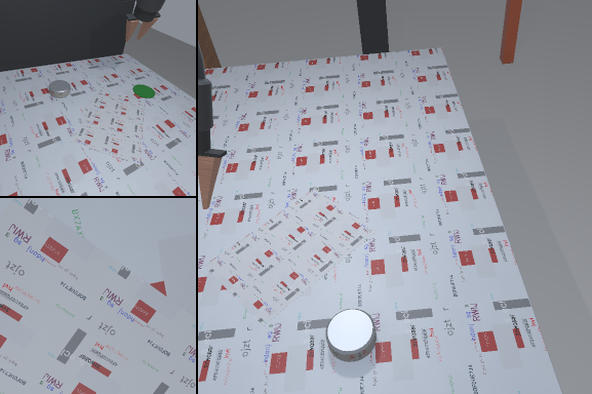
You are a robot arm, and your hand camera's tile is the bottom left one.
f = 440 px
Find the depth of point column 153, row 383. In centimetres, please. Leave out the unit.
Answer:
36.9
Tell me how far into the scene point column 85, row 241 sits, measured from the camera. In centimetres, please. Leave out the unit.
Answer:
34.3
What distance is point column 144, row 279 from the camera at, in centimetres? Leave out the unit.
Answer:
35.1
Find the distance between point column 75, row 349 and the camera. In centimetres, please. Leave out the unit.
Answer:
36.0
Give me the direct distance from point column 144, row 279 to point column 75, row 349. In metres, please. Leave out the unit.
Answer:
0.080
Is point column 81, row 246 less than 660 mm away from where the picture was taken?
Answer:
yes
